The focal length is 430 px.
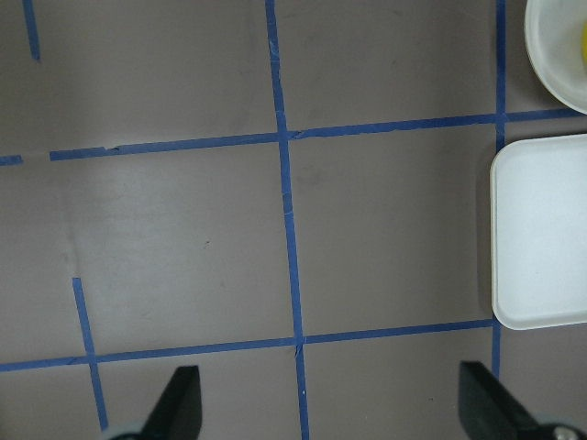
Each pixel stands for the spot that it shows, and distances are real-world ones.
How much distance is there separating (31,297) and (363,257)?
383 mm

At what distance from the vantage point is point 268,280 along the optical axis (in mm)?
491

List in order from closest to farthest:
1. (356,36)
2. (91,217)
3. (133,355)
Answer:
1. (356,36)
2. (91,217)
3. (133,355)

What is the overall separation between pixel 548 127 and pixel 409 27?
0.617 ft

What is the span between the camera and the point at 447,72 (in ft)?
1.48

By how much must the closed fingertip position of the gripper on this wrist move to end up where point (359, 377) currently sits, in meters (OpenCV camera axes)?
(0.066, 0.134, 0.359)

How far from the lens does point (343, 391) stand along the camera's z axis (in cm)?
52.2

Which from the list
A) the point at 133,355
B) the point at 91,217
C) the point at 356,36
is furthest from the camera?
the point at 133,355

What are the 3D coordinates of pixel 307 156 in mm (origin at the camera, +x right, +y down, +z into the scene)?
(13, -69, 464)

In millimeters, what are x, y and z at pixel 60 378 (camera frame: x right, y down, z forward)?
(-281, 189, 508)

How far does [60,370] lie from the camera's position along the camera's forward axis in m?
0.51

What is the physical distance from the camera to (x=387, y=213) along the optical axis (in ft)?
1.57

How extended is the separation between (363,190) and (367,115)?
3.19 inches

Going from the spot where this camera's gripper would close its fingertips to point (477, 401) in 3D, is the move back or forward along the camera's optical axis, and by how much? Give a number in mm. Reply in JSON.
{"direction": "back", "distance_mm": 30}

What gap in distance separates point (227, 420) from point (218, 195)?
28.0 centimetres

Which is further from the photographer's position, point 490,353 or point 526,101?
point 490,353

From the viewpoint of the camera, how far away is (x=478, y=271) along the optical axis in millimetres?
496

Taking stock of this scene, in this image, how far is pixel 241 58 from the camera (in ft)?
1.45

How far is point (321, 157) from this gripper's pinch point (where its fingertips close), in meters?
0.33

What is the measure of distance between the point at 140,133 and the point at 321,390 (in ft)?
1.20

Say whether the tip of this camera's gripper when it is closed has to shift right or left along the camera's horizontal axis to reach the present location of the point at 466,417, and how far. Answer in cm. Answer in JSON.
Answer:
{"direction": "right", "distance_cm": 4.4}

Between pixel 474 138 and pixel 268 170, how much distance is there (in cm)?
22.8

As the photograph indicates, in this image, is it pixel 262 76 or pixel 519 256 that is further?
pixel 519 256

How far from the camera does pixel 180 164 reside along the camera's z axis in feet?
1.51

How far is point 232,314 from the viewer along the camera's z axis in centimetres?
49.8

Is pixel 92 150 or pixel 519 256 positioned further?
pixel 519 256

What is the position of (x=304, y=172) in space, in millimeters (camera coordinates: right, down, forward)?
(9, -52, 468)
